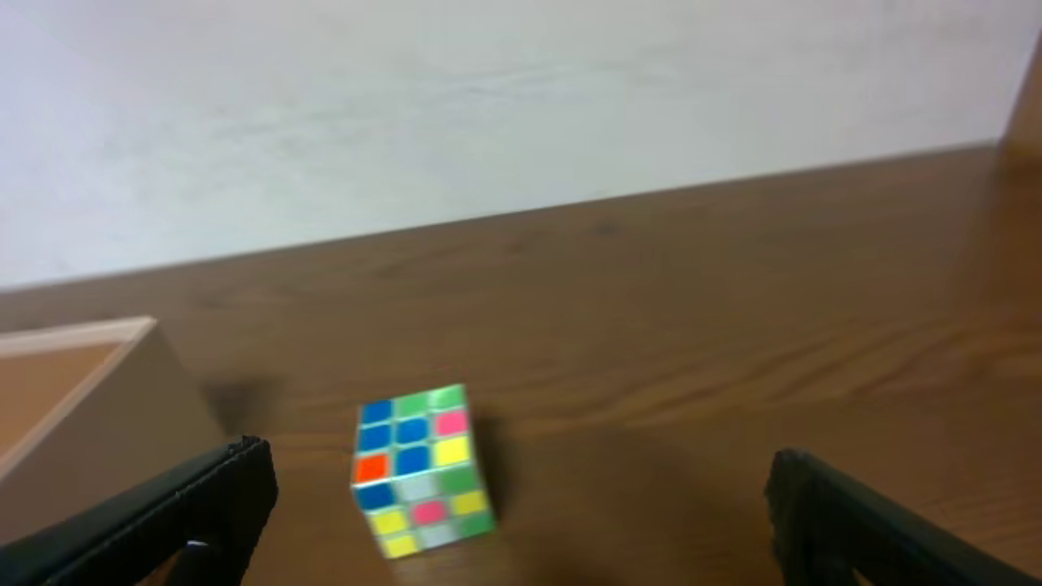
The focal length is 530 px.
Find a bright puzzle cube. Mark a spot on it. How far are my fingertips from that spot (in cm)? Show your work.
Where the fingertips would meet: pixel (515, 484), depth ≈ 9.5 cm
Bright puzzle cube: pixel (420, 498), depth ≈ 24.7 cm
Forward = object depth - fingertip depth = 24.7 - 9.5 = 15.2 cm
Right of the fingertips ≈ -4.4 cm
Down from the fingertips ≈ 6.3 cm
Total distance = sqrt(forward^2 + right^2 + down^2) = sqrt(15.2^2 + (-4.4)^2 + 6.3^2) = 17.0 cm
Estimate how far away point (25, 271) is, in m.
0.624
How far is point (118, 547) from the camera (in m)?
0.062
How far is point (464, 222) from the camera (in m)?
0.613
